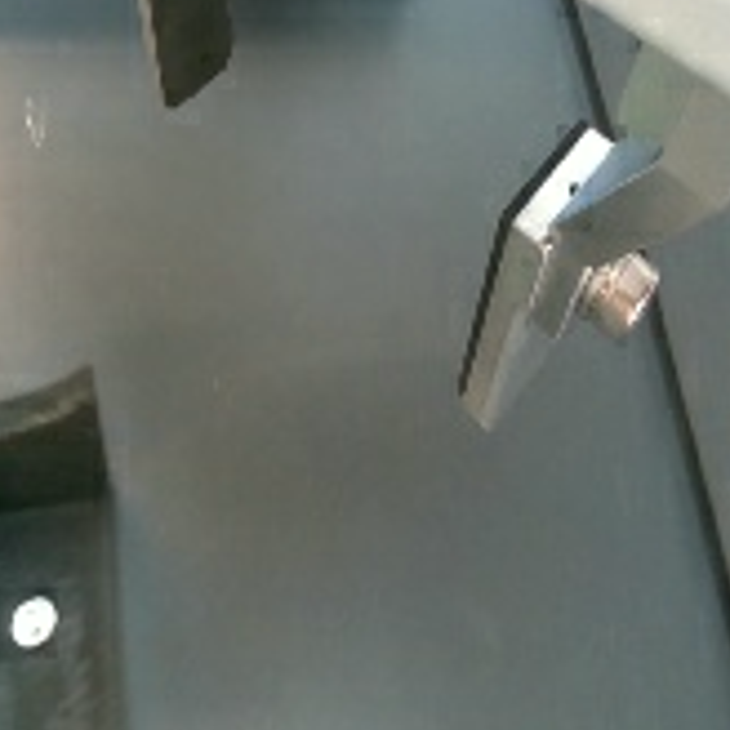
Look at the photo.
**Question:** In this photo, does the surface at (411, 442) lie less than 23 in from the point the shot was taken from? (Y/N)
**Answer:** Y

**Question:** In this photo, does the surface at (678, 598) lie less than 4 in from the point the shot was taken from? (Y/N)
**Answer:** N

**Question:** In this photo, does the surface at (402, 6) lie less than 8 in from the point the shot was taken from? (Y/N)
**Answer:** N

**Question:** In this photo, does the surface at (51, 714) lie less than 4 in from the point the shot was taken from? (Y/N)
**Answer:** N

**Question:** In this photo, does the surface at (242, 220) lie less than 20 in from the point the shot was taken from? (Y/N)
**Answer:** Y

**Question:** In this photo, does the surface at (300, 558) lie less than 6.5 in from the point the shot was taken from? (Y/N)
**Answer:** N

